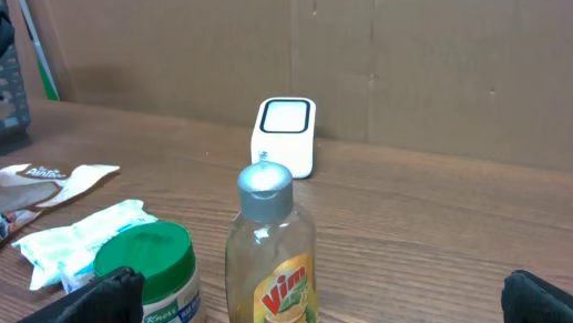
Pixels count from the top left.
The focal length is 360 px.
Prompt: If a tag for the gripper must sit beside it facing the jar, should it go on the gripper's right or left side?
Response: Left.

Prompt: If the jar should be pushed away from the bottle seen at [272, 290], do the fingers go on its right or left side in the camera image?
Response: Right.

